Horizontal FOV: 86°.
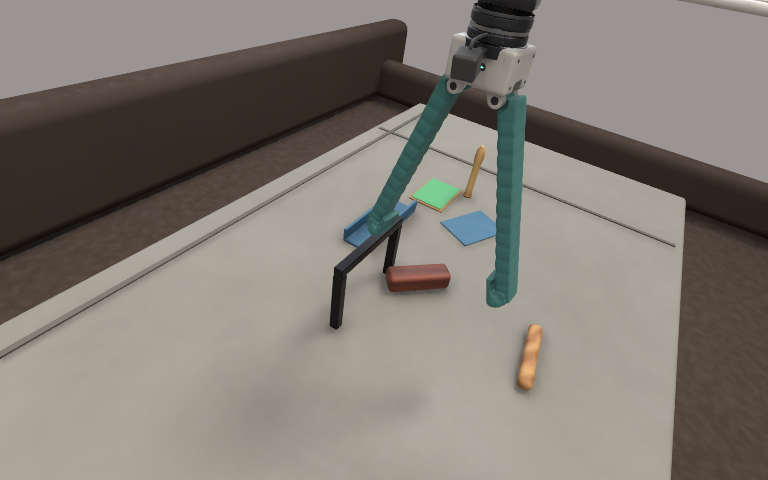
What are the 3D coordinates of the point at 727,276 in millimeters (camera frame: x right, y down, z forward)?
(1996, 212, 2382)

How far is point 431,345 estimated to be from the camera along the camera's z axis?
0.744m

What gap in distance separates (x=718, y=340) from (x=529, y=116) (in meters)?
1.932

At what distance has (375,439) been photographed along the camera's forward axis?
1.971 ft

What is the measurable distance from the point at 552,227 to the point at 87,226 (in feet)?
6.914

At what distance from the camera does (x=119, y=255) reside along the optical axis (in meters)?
1.887

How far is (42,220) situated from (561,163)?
2174 millimetres

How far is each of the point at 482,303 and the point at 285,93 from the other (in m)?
2.393

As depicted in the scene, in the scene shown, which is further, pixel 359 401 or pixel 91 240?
pixel 91 240

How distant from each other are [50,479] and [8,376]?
19.0cm

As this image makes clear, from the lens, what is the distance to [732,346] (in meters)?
1.955

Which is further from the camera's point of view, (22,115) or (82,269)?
(82,269)

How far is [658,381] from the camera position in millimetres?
748

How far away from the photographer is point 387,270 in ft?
2.732

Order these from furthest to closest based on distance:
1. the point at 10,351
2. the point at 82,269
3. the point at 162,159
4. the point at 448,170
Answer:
the point at 162,159
the point at 82,269
the point at 448,170
the point at 10,351

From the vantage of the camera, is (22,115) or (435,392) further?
(22,115)

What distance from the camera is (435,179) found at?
1189 mm

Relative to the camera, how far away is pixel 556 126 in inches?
121.85

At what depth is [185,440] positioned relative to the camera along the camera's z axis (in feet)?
1.856

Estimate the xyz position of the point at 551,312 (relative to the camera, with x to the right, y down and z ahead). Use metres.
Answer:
(0.346, 0.150, 0.848)

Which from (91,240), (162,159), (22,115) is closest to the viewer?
(22,115)

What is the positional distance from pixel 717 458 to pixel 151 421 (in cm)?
189.0

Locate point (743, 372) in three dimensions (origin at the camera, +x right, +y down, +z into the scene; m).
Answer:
(1.613, 0.594, 1.839)
